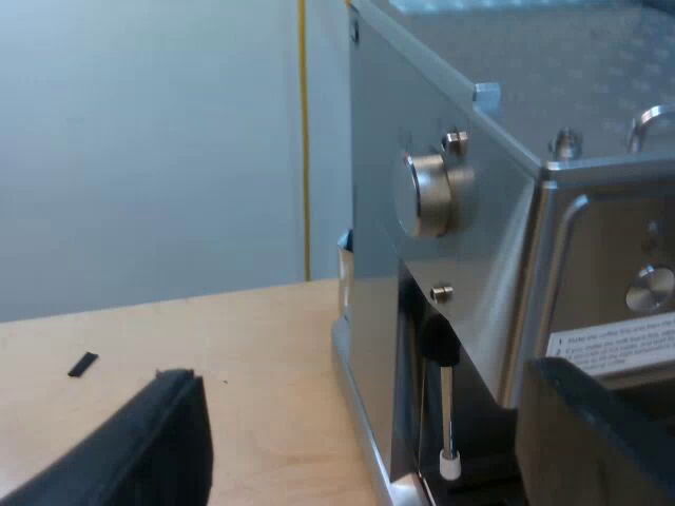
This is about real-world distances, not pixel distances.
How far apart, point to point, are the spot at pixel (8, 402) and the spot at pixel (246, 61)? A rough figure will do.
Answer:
27 in
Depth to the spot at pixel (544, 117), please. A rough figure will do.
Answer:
9 in
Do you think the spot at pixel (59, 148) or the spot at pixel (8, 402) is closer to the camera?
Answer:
the spot at pixel (8, 402)
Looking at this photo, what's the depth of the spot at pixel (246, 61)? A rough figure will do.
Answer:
41 in
